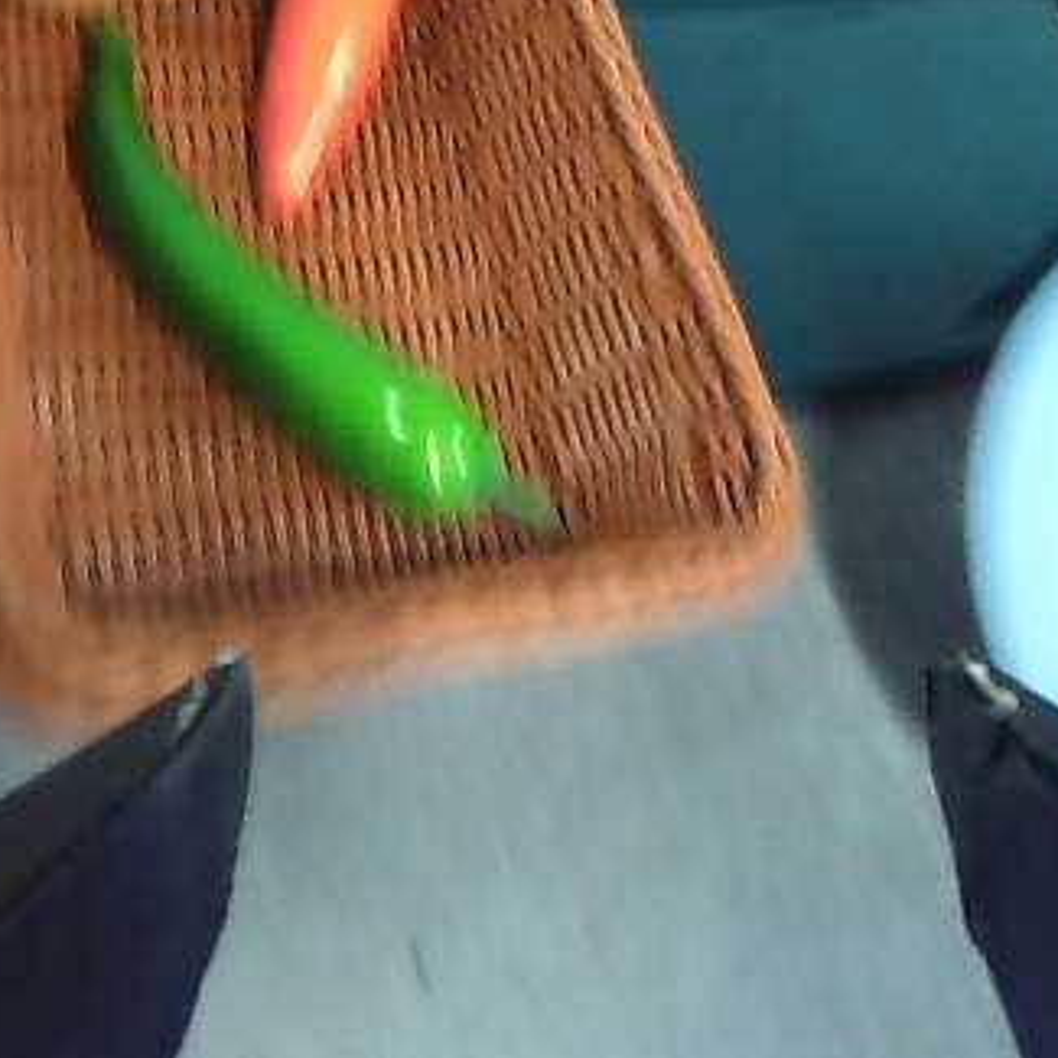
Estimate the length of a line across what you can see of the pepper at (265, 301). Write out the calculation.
Physical span ≈ 14.1 cm
Edge pixels: (82, 106), (463, 512)
Apparent span = sqrt((463 - 82)^2 + (512 - 106)^2) = 557 px
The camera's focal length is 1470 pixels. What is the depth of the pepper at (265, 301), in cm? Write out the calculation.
Depth = focal length * physical span / apparent span = 1470 * 14.1 / 557 = 37.2 cm
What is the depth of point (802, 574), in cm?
42.0
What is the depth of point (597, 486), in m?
0.381
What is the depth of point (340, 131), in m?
0.392
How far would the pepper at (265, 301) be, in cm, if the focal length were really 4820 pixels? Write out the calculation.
Depth = focal length * physical span / apparent span = 4820 * 14.1 / 557 = 122.0 cm
